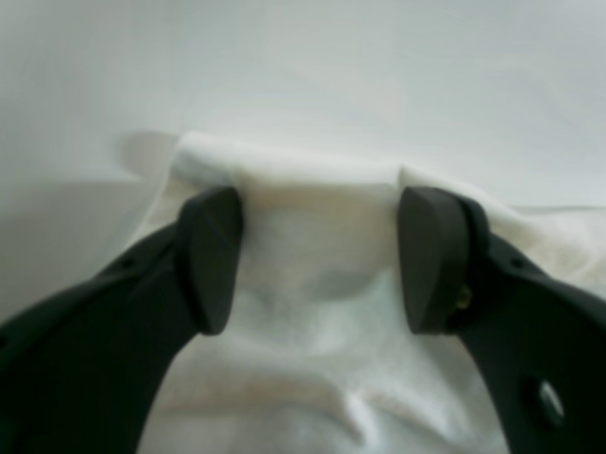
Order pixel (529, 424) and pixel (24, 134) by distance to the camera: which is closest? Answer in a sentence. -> Of pixel (529, 424) and pixel (24, 134), the one in front from the camera's view is pixel (529, 424).
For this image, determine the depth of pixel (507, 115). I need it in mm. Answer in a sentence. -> Looking through the camera, pixel (507, 115) is about 118 millimetres away.
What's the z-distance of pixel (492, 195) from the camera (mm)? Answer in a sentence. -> Relative to the camera, pixel (492, 195) sits at a depth of 121 millimetres.
